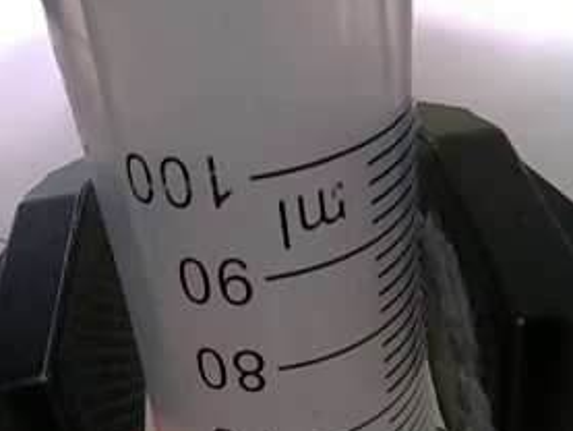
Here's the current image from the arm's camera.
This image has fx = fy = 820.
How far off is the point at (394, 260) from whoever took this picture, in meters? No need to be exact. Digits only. 0.08
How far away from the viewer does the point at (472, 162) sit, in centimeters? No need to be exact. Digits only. 8
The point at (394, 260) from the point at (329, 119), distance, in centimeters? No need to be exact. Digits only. 2
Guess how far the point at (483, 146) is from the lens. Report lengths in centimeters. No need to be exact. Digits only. 8
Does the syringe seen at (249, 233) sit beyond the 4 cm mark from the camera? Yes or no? Yes
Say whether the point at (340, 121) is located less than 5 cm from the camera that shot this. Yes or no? No
